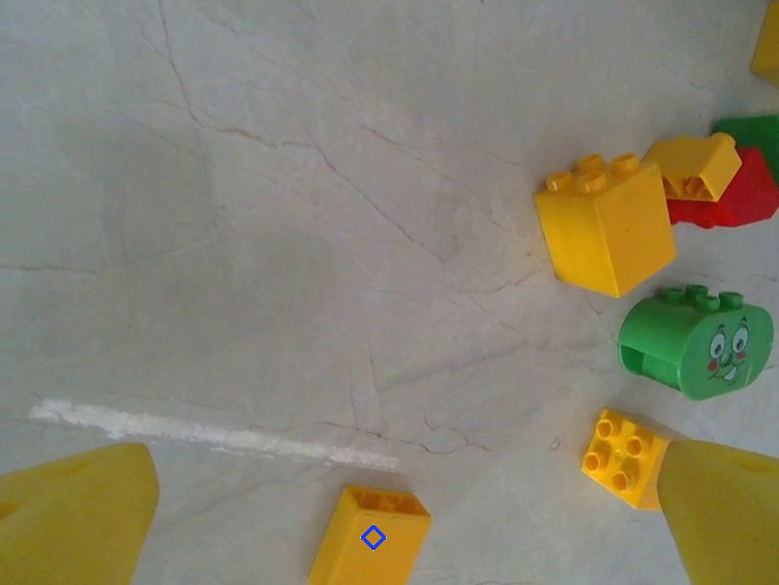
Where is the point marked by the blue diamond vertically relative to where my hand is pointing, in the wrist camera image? 0.083 metres down
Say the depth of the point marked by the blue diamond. 0.173 metres
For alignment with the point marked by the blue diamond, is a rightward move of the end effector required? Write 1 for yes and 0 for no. 0
